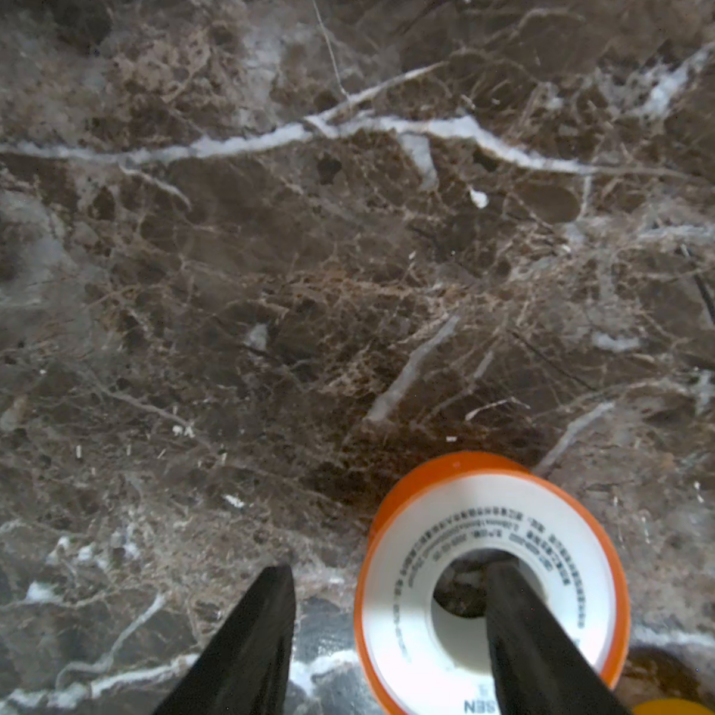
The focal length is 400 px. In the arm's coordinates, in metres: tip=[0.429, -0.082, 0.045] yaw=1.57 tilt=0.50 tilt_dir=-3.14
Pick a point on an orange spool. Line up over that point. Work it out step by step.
Orange spool: at (491, 532)
Where the gripper would land: (388, 562)
Offset right in the picture ≈ 0.027 m
Offset up in the picture ≈ 0.007 m
Picture right, in the arm's axes = (cos(yaw), sin(yaw)) = (cos(1.57), sin(1.57)) = (0.001, 1.000)
Picture up, in the arm's axes = (-sin(yaw), cos(yaw)) = (-1.000, 0.001)
Move = offset right · picture right + offset up · picture up = 0.027 · (0.001, 1.000) + 0.007 · (-1.000, 0.001) = (-0.007, 0.027) m
Target = tip + move = (0.429, -0.082) + (-0.007, 0.027) = (0.422, -0.055) m
Distance to move = √((-0.007)² + 0.027²) = 0.028 m
Lined up before the move (within 0.02 m)? 0.028 ≥ 0.02, so no
